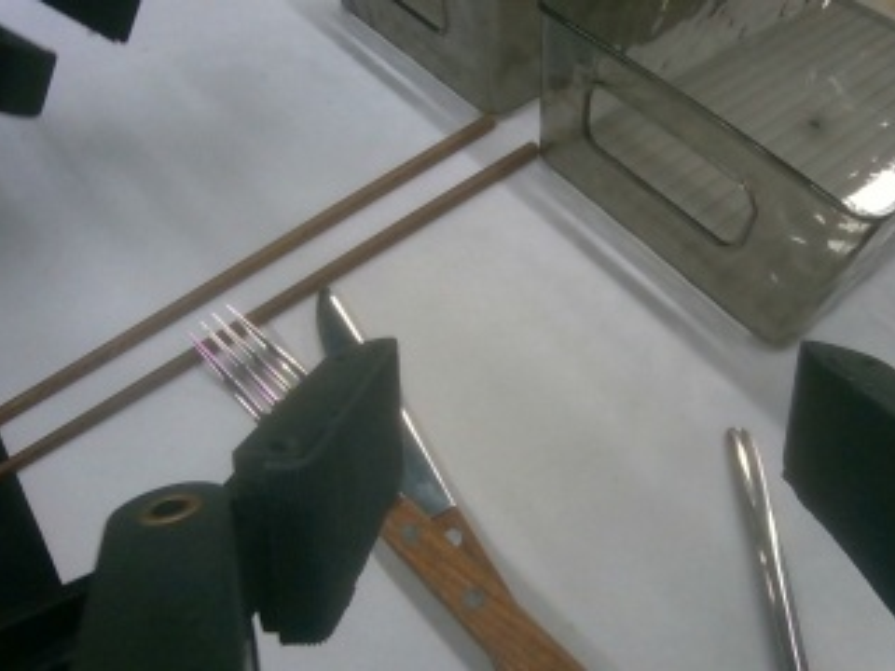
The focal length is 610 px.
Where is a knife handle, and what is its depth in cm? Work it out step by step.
Location: (462, 580)
Edges: (454, 614), (498, 576)
Apparent size = sqrt((498 - 454)**2 + (614 - 576)**2) = 58 px
Physical size ~ 1.6 cm
Depth = focal length * physical size / apparent size = 610 * 1.6 / 58 = 16.8 cm
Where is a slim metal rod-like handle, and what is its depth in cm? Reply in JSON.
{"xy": [739, 437], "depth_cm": 21.9}
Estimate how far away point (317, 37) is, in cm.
34.5
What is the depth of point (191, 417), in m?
0.22
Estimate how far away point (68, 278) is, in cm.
24.9
